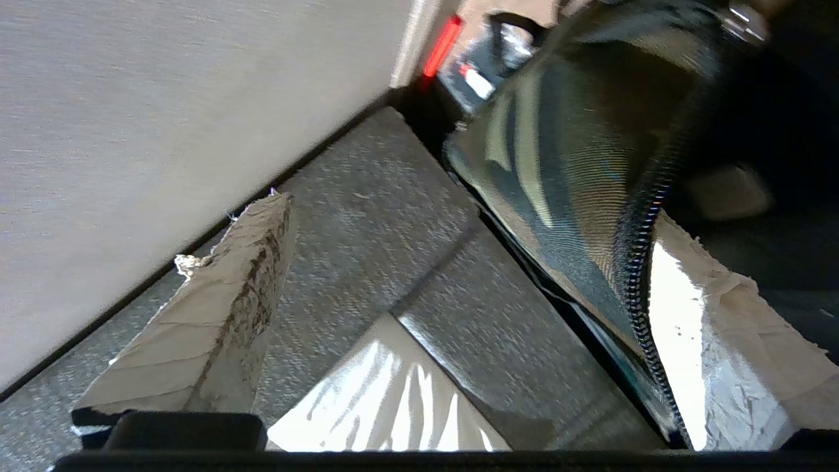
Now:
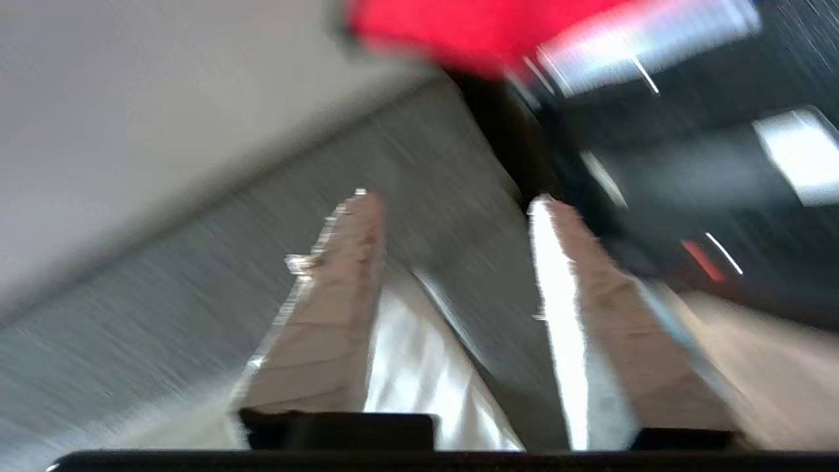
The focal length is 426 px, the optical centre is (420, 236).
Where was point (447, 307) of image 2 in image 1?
[431, 346]
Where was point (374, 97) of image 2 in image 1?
[321, 144]
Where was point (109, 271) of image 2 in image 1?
[72, 367]
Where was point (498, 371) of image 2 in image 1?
[495, 403]
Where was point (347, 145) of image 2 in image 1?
[300, 198]
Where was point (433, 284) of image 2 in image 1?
[413, 325]
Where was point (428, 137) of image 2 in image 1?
[382, 176]
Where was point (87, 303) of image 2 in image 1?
[54, 403]
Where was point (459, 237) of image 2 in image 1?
[433, 272]
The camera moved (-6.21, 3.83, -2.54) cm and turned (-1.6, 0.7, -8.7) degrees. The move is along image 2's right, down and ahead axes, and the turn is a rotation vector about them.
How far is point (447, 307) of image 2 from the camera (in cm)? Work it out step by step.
Same point in image 1: (431, 346)
Lens distortion: small
Without the rotation = (431, 346) rotated by (1.6, -0.7, 8.7) degrees = (410, 333)
Parallax in x = 410 - 447 = -37 px
Pixels from centre = 410 - 420 = -10 px
Depth = (focal length * move right - pixels from centre * move ahead) / parallax = (426 * (-6.21) - (-10) * (-2.54)) / (-37) = (-2645.46 - 25.4) / (-37) = -2670.86 / (-37) = 72.2 cm
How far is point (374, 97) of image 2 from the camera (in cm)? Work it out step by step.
Same point in image 1: (321, 144)
Lens distortion: small
Without the rotation = (321, 144) rotated by (1.6, -0.7, 8.7) degrees = (331, 117)
Parallax in x = 331 - 374 = -43 px
Pixels from centre = 331 - 420 = -89 px
Depth = (focal length * move right - pixels from centre * move ahead) / parallax = (426 * (-6.21) - (-89) * (-2.54)) / (-43) = (-2645.46 - 226.06) / (-43) = -2871.52 / (-43) = 66.8 cm
